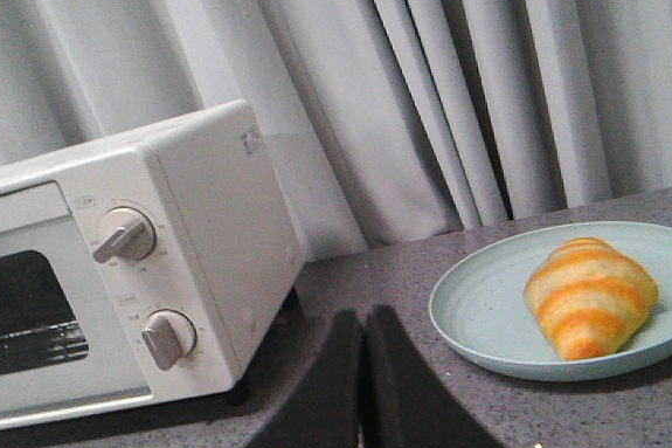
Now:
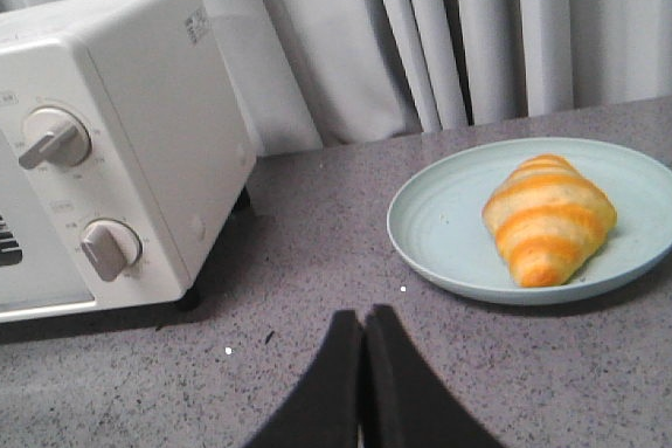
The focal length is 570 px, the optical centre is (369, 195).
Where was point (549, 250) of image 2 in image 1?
[591, 324]
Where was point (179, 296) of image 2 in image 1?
[229, 387]
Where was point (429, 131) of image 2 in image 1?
[470, 228]
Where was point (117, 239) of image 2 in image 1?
[175, 328]
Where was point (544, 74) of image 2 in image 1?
[577, 167]
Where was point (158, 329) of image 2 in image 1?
[209, 423]
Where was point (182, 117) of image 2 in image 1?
[236, 217]
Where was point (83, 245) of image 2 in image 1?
[144, 334]
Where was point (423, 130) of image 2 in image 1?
[464, 228]
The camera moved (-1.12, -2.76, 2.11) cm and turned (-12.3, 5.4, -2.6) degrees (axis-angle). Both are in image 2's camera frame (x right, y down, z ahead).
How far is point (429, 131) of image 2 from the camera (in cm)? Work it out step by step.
In image 1: (470, 228)
Lens distortion: small
Corrected for the turn = (470, 228) rotated by (12.3, -5.4, 2.6) degrees = (417, 109)
Disparity in y = 109 - 131 = -22 px
Pixels from centre = 109 - 195 = -86 px
Depth = (focal length * move down - pixels from centre * move ahead) / disparity = (570 * (-2.76) - (-86) * 2.11) / (-22) = (-1573.2 - (-181.46)) / (-22) = -1391.74 / (-22) = 63.3 cm
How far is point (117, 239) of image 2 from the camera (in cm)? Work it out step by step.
In image 1: (175, 328)
Lens distortion: small
Corrected for the turn = (175, 328) rotated by (12.3, -5.4, 2.6) degrees = (115, 196)
Disparity in y = 196 - 239 = -43 px
Pixels from centre = 196 - 195 = 1 px
Depth = (focal length * move down - pixels from centre * move ahead) / disparity = (570 * (-2.76) - 1 * 2.11) / (-43) = (-1573.2 - 2.11) / (-43) = -1575.31 / (-43) = 36.6 cm
